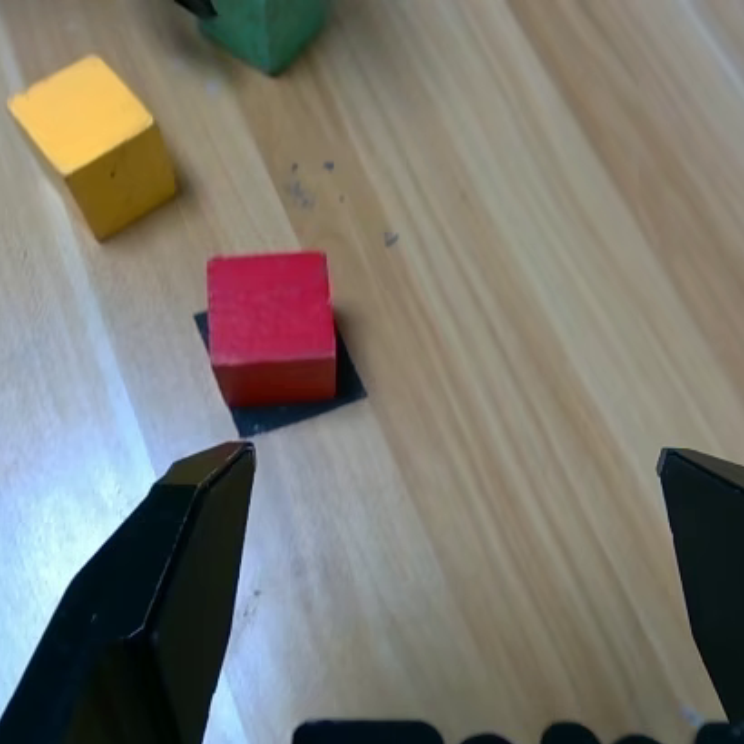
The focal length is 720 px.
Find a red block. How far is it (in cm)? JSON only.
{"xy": [269, 327], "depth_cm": 22.9}
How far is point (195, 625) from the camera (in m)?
0.095
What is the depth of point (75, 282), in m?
0.272
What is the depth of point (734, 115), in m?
0.327
